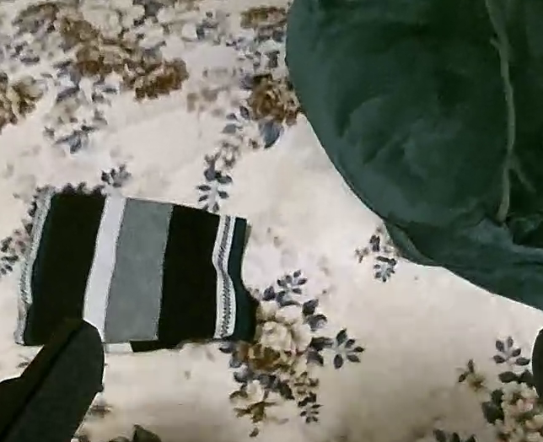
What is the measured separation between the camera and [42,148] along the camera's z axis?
0.829 meters

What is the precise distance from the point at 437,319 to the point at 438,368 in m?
0.075

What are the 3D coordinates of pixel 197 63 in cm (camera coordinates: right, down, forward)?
(-14.9, -30.6, 98.5)

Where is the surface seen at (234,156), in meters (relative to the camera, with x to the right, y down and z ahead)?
(-0.060, -0.104, 0.843)

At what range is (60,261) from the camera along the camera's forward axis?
2.097 feet

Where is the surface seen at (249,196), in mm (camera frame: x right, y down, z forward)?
(-34, -38, 799)

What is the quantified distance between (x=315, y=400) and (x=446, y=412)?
0.165m

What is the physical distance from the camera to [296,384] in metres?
0.621

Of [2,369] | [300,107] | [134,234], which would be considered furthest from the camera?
[300,107]

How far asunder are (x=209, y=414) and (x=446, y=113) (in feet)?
1.758

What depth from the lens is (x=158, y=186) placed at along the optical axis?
31.30 inches

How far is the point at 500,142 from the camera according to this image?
715mm

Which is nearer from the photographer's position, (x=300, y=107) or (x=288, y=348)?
(x=288, y=348)

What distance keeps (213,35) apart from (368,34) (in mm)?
395

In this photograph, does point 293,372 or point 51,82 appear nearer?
point 293,372

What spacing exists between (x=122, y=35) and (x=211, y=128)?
0.361 metres

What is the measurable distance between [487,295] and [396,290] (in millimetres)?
139

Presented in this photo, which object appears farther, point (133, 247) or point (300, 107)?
point (300, 107)

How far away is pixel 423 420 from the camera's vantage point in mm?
591

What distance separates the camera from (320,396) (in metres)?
0.613

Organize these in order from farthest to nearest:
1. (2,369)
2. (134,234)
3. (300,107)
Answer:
(300,107) → (134,234) → (2,369)

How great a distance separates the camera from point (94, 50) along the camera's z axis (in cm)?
100.8

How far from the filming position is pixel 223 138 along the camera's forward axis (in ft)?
2.834
